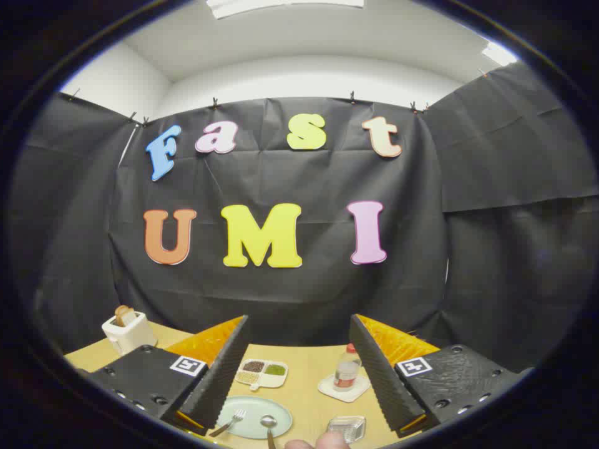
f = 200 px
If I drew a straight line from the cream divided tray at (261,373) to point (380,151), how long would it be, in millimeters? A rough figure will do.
1093 mm
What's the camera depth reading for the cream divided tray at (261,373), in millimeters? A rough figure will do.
443 mm
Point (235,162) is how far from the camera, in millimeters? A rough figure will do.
800 mm
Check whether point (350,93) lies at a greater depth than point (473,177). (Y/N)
Y
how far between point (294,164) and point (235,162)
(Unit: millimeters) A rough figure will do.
255 mm
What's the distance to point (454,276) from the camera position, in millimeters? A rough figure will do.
673 mm
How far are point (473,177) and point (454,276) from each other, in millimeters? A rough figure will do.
510 mm
